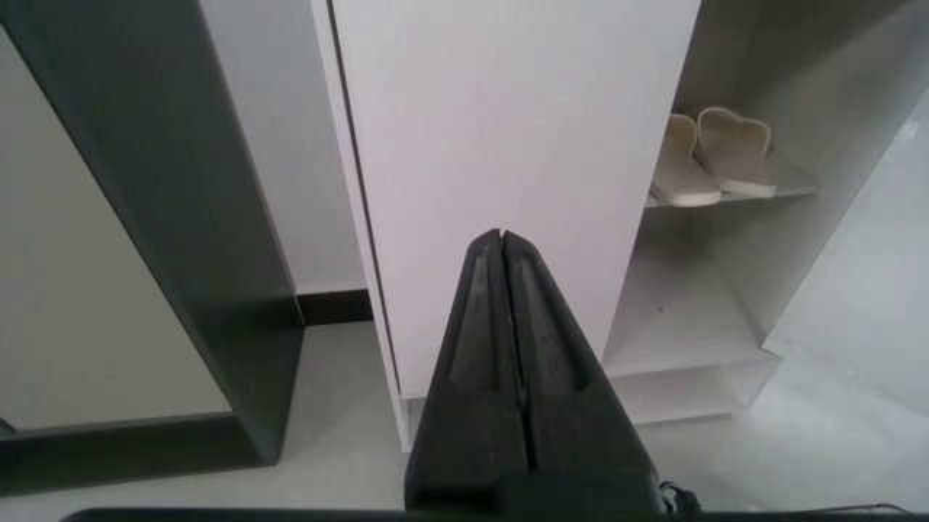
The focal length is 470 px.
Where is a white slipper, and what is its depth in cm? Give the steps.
Pixel: (733, 137)
Endpoints: (696, 151), (767, 151)
Apparent span = 767 - 696 = 71 px
True span: about 8.3 cm
Depth = focal length * true span / apparent span = 470 * 8.3 / 71 = 54.9 cm
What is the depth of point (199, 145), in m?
0.495
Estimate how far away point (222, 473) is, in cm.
64.3
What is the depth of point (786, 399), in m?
0.703
